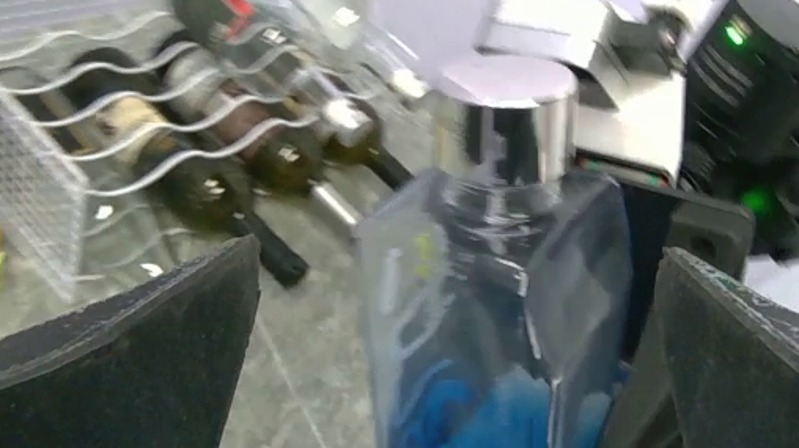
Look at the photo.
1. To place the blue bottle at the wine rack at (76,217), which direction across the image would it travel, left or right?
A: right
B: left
B: left
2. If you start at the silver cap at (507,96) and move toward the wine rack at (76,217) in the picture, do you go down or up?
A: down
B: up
A: down
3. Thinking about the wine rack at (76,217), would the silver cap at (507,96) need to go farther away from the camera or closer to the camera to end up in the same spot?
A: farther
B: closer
A: farther
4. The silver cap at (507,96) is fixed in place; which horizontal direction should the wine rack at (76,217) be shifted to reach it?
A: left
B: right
B: right
